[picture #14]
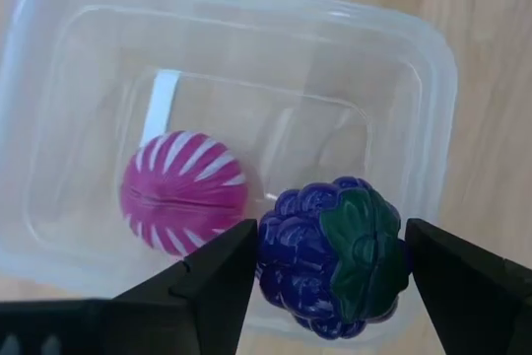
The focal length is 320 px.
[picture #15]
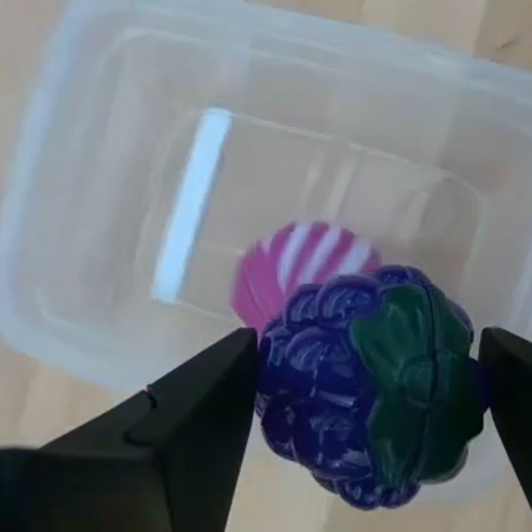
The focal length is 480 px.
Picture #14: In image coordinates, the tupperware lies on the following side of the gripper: right.
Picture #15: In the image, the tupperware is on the left.
